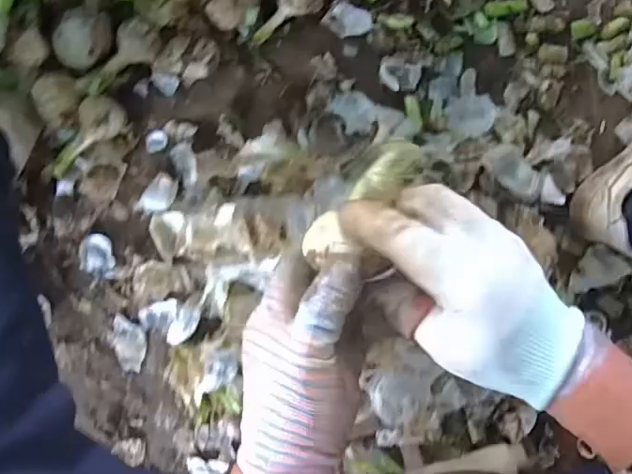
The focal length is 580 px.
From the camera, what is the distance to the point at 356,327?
1.221 ft

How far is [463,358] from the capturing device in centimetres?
30.7

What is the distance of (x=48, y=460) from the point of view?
0.34 meters

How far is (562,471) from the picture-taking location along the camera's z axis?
0.65 meters

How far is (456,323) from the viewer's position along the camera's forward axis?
0.30 metres

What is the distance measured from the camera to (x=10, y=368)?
15.09 inches

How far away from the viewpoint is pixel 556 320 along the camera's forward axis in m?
0.30

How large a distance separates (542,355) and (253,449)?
0.570 feet

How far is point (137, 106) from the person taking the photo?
58.5 centimetres

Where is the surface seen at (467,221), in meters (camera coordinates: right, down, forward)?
(0.082, -0.010, 0.310)

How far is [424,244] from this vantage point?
0.974 ft

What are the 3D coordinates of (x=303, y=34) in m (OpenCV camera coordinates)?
(-0.014, -0.210, 0.567)

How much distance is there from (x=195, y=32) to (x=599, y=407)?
46.7 centimetres

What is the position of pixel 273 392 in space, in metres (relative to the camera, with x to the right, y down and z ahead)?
(-0.024, 0.085, 0.311)
